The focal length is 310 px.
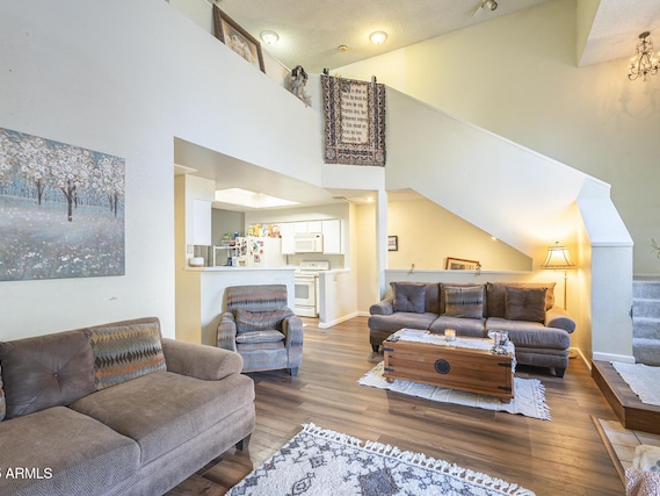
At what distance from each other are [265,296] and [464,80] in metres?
5.12

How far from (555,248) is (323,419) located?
355cm

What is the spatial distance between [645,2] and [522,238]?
290cm

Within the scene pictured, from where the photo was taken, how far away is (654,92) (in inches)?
165

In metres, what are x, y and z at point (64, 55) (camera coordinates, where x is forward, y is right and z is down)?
(2.16, -1.79, -1.30)

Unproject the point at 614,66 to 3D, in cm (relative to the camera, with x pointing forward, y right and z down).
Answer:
(438, 413, -263)

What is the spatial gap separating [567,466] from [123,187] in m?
3.57

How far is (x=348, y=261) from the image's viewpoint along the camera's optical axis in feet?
20.4

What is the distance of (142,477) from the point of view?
1481 millimetres

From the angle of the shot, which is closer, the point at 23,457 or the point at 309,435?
the point at 23,457

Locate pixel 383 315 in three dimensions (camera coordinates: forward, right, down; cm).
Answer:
(415, 72, 90)

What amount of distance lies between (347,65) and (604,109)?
467cm

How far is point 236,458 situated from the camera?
2.00m

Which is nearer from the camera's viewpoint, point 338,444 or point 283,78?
point 338,444

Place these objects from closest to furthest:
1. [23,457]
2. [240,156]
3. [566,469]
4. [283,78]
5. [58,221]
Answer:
[23,457] < [566,469] < [58,221] < [240,156] < [283,78]

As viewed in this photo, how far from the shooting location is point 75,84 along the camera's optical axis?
2.22 meters

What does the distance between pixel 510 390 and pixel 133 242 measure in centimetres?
333

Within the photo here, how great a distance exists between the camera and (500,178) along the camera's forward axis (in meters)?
4.20

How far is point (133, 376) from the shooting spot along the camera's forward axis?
6.86 ft

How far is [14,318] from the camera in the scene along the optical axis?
1.93 metres

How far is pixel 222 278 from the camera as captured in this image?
3.71 metres

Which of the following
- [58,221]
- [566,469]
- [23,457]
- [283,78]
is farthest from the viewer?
[283,78]

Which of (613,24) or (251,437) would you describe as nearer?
(251,437)
